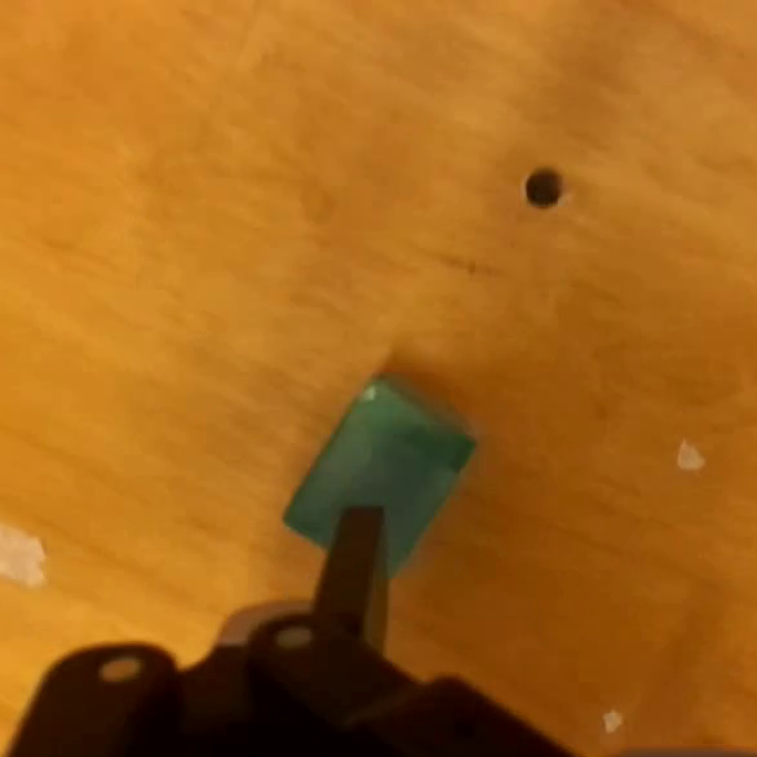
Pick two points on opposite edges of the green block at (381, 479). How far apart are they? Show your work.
True span ≈ 2.9 cm
Opposite edges: (325, 444), (437, 514)
Span in pixels = √((437 - 325)² + (514 - 444)²) = 132 px
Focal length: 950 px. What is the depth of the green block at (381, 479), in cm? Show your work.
Depth = focal length · true span / span in pixels = 950 · 2.9 / 132 = 20.9 cm
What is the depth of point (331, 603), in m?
0.124
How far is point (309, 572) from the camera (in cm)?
24.5
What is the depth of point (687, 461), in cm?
24.1
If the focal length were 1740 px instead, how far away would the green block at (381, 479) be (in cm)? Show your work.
Depth = focal length · true span / span in pixels = 1740 · 2.9 / 132 = 38.2 cm
